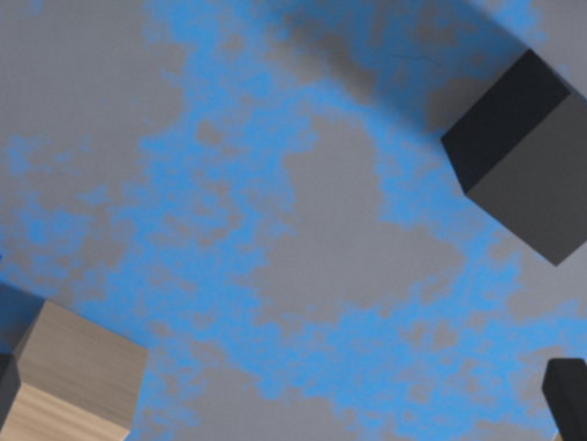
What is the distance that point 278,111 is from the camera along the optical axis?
26.4 cm

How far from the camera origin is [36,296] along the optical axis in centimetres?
30.3

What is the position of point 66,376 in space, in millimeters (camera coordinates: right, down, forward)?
(-84, 58, 279)

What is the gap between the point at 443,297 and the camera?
0.305 meters

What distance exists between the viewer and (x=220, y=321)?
1.018 feet

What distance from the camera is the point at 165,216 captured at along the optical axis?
0.935 ft

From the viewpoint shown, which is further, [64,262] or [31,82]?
[64,262]

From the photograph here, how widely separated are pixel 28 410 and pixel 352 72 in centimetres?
16.7

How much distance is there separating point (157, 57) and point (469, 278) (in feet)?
0.484

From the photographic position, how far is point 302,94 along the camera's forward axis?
0.857 ft

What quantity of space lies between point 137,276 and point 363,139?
0.105m

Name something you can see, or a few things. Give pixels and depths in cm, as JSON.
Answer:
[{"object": "block", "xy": [68, 402], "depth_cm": 27.0}, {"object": "cube", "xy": [544, 159], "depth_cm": 22.8}]

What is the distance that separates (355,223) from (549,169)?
0.081 metres

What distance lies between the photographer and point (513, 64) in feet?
0.842

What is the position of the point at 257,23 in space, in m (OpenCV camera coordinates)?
(-0.012, -0.065, 0.249)

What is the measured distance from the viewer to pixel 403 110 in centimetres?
26.5
